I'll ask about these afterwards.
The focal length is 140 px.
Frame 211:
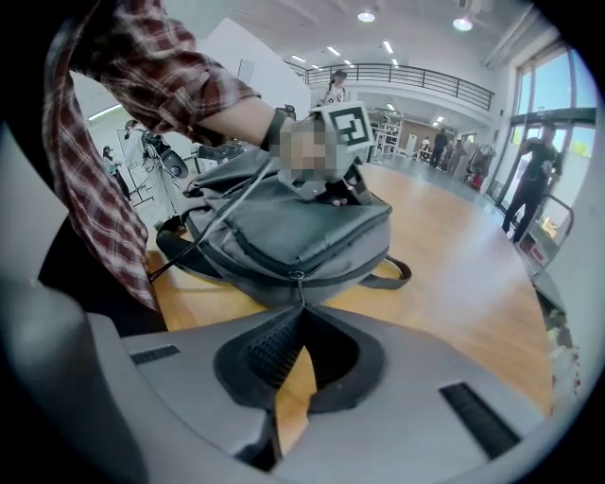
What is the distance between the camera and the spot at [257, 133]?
The image puts the spot at [257, 133] at a depth of 18.1 centimeters.

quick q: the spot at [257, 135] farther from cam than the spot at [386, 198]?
Nope

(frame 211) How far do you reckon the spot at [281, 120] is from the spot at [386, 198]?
The estimated distance from the spot at [386, 198] to the spot at [281, 120] is 37.7 centimeters.

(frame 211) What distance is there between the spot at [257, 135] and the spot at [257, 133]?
The straight-line distance between the spot at [257, 135] and the spot at [257, 133] is 0.3 centimeters.

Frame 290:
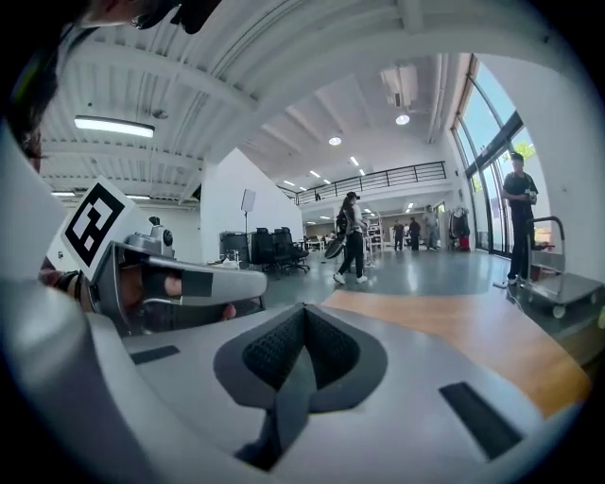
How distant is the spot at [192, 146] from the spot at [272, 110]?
Going straight from the spot at [272, 110] to the spot at [192, 146] covers 191.4 centimeters.

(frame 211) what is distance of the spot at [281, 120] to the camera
Along the camera's viewing axis, the spot at [281, 120] is 17.9 centimeters out.

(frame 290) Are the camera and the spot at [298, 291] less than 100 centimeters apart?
Nope

